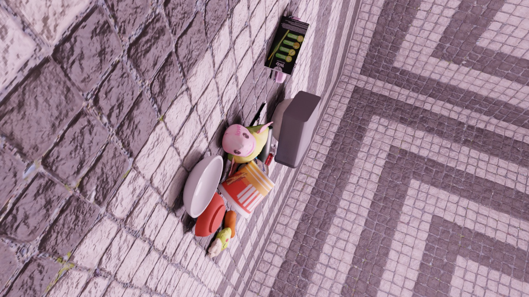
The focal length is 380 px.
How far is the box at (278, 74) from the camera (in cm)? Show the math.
Edge pixels: (293, 16), (276, 82)
Physical size ≈ 21.1 cm
Size in the image = √((293 − 276)² + (82 − 16)²) = 68 px
Depth = focal length × physical size ÷ size in the image = 380 × 21.1 ÷ 68 = 117.9 cm
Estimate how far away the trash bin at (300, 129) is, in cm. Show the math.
Edge pixels: (308, 92), (284, 165)
Physical size ≈ 28.3 cm
Size in the image = √((308 − 284)² + (165 − 92)²) = 77 px
Depth = focal length × physical size ÷ size in the image = 380 × 28.3 ÷ 77 = 139.7 cm
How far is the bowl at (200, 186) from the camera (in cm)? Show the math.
Edge pixels: (220, 155), (190, 215)
Physical size ≈ 15.1 cm
Size in the image = √((220 − 190)² + (215 − 155)²) = 67 px
Depth = focal length × physical size ÷ size in the image = 380 × 15.1 ÷ 67 = 85.6 cm
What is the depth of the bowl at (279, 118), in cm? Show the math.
Edge pixels: (291, 98), (276, 140)
Physical size ≈ 17.2 cm
Size in the image = √((291 − 276)² + (140 − 98)²) = 45 px
Depth = focal length × physical size ÷ size in the image = 380 × 17.2 ÷ 45 = 145.2 cm
